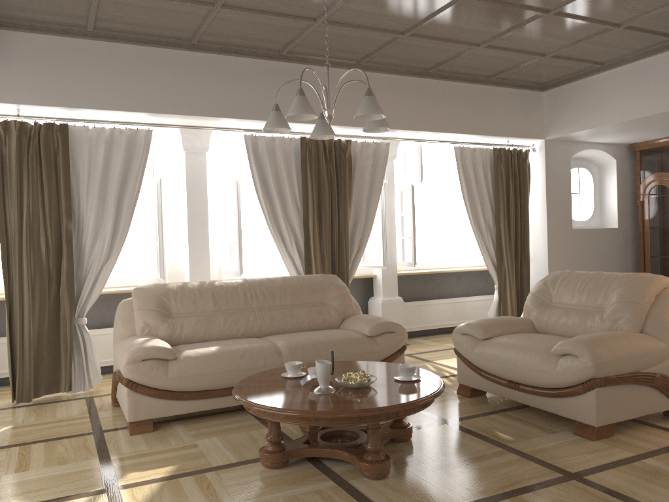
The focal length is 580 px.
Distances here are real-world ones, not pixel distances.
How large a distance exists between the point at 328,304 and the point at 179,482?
2.23 m

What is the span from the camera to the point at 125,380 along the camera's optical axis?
362cm

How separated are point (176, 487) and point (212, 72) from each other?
11.6ft

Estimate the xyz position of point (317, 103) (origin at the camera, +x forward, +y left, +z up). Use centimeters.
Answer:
(551, 16, 140)

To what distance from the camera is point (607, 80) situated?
5.99 meters

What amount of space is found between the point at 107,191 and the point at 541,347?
3.62 metres

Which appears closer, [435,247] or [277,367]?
[277,367]

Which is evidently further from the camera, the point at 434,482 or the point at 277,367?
the point at 277,367

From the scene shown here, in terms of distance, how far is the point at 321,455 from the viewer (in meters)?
3.05

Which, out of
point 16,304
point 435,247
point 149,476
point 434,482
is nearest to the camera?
point 434,482

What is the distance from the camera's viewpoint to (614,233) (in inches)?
287

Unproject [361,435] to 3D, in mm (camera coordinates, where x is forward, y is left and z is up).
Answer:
(3251, -152, -1032)

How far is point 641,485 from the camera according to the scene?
2.67 m

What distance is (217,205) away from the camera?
20.0 feet

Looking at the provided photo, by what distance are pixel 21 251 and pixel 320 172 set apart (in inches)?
105

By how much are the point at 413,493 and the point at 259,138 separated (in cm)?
368

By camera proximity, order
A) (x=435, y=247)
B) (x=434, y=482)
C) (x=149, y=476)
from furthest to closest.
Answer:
(x=435, y=247)
(x=149, y=476)
(x=434, y=482)

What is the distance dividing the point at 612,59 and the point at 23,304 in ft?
19.1

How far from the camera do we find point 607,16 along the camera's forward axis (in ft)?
15.2

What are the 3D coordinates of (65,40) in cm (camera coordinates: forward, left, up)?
(455, 212, 166)

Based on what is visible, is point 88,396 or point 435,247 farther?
point 435,247

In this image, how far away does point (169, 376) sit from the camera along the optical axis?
12.1ft

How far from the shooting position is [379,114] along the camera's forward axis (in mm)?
2932
